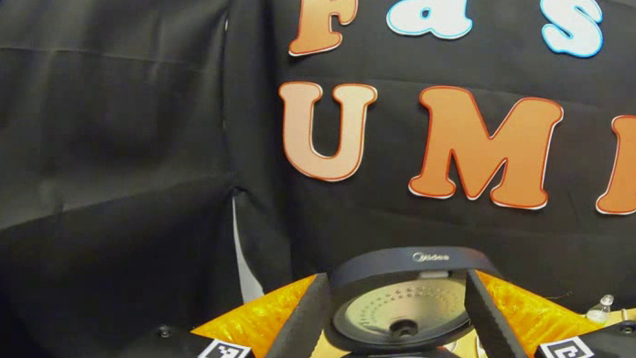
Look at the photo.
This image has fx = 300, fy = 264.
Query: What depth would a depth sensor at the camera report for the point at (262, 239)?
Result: 44.6 in.
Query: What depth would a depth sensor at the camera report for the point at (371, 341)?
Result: 14.7 in.
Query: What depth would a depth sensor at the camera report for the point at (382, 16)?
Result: 27.2 in.
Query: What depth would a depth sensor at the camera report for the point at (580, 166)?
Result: 20.0 in.
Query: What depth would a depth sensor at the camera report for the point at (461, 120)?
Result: 25.1 in.
